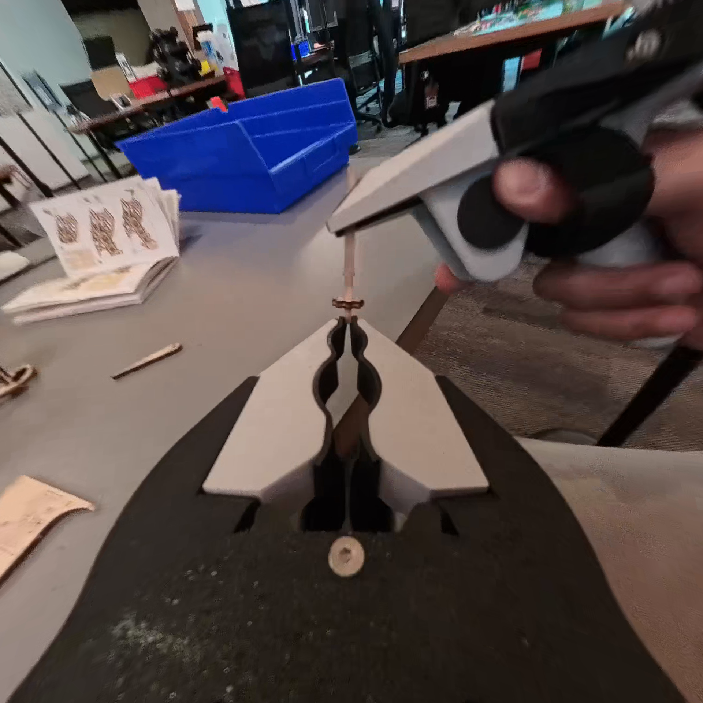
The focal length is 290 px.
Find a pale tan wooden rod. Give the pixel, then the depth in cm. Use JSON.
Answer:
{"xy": [349, 262], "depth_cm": 13.2}

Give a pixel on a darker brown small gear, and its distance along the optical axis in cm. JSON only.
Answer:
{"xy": [348, 303], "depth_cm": 13.8}

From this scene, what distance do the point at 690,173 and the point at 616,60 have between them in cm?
4.0

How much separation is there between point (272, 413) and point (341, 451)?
8.2 centimetres

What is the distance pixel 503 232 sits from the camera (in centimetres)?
11.3

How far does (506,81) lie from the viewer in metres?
1.710

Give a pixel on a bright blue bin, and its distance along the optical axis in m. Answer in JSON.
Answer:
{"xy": [247, 152], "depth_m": 0.331}

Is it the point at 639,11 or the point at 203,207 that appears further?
the point at 203,207

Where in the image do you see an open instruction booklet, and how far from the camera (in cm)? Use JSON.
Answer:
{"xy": [110, 243], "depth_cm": 36.2}

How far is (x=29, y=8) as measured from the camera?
12.961 feet

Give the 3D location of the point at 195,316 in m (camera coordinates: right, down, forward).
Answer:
(-0.138, -0.031, 0.260)

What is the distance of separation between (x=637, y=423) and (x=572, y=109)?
56.0 cm

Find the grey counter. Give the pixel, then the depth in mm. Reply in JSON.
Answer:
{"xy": [235, 289], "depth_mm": 279}

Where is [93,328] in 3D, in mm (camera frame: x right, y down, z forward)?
(-248, -22, 284)

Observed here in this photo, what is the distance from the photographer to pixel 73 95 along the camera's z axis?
3.228m

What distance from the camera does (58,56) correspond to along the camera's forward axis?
4.195 m

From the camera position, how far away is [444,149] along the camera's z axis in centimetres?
9.9

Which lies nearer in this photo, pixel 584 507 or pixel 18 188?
pixel 584 507

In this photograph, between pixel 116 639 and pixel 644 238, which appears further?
pixel 644 238

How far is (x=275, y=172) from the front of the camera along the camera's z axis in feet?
1.135

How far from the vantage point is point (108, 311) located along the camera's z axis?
301mm

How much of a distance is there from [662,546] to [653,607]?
0.079ft
